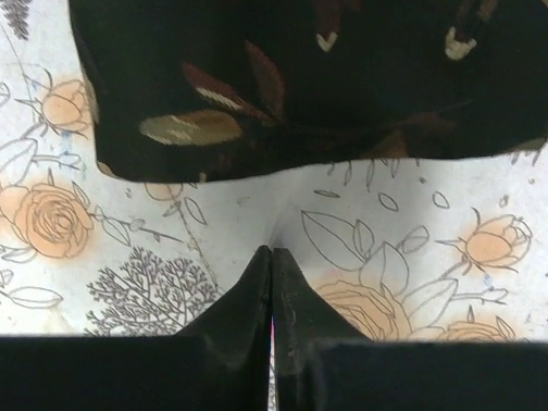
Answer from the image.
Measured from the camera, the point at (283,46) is 13.2 centimetres away.
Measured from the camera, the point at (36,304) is 16.9 centimetres away.
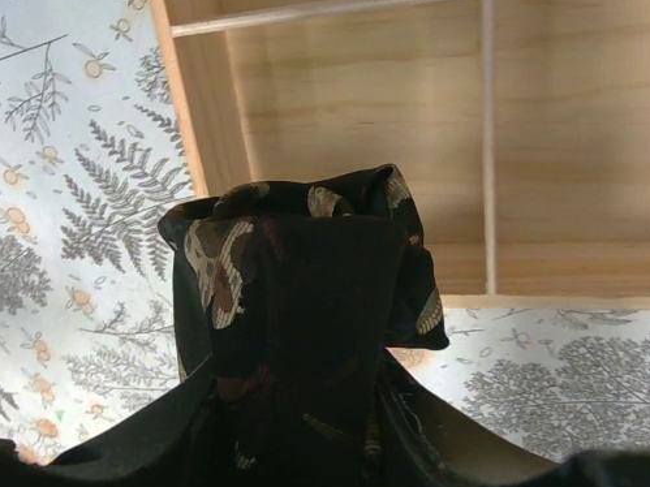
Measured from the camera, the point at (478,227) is 25.5 centimetres away.
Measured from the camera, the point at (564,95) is 22.5 centimetres away.
